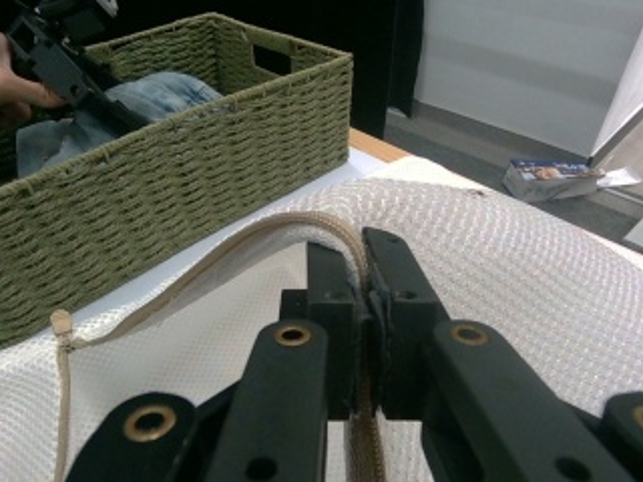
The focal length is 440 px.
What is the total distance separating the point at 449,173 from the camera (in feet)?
1.476

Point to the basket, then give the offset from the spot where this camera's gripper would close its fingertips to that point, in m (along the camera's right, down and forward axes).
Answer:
(191, 181), offset (-0.114, -0.055, 0.247)

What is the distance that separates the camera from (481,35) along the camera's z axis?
1483mm

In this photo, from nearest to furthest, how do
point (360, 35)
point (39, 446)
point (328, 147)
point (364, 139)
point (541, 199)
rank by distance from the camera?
point (39, 446) → point (328, 147) → point (364, 139) → point (360, 35) → point (541, 199)

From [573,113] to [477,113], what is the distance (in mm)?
326

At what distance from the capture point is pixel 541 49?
1.387 m

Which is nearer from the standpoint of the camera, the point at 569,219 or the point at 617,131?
the point at 569,219

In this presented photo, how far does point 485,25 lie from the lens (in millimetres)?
1458

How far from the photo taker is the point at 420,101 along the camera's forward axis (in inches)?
69.85

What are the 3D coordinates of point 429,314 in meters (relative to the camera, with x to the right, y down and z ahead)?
(0.019, 0.013, 0.076)

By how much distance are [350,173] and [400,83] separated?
1.407 metres

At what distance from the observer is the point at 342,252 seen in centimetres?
10.0

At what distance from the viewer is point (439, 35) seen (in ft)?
5.191

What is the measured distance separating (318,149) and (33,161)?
27.3cm

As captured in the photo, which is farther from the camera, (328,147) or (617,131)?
(617,131)

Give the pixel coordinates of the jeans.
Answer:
(161,95)

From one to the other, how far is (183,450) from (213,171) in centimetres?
33.7

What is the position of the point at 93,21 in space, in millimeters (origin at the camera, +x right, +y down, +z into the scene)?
(-206, -198, 387)

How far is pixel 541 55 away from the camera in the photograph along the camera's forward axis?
54.97 inches
